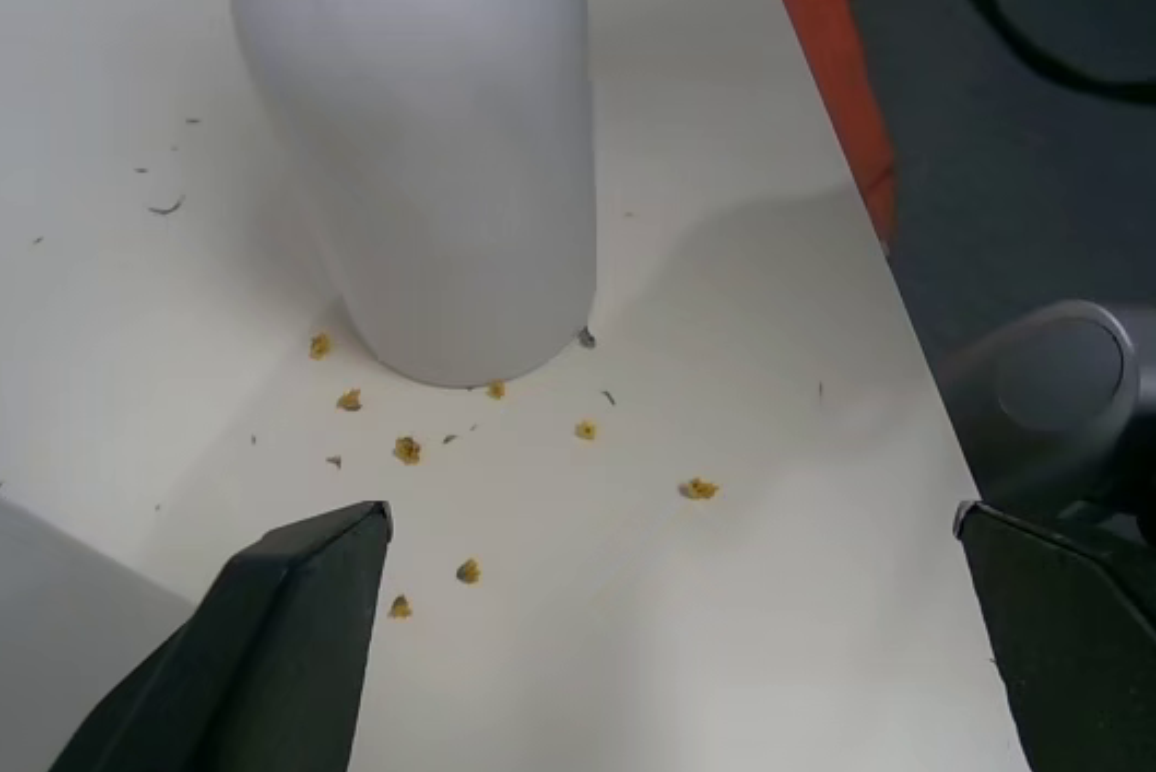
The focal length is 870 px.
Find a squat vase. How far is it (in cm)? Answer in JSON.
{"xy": [425, 160], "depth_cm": 17.6}
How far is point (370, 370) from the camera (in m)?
0.249
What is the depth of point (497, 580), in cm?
21.4
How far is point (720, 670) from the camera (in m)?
0.199
